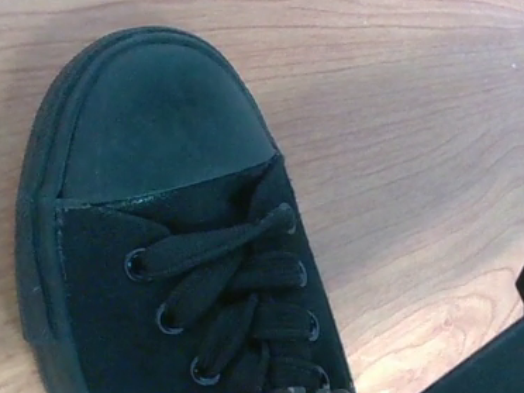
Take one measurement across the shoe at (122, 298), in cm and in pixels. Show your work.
Physical size: about 8.4 cm
Endpoints: (25, 338), (302, 226)
Size in pixels = sqrt((302 - 25)^2 + (338 - 226)^2) = 299 px
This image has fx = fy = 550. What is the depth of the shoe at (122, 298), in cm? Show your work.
Distance from the camera = focal length * physical size / size in pixels = 550 * 8.4 / 299 = 15.5 cm
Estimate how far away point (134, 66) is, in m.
0.15
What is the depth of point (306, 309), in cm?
16.2
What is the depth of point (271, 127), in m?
0.23
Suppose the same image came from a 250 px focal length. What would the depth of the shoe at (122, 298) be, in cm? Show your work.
Distance from the camera = focal length * physical size / size in pixels = 250 * 8.4 / 299 = 7.0 cm
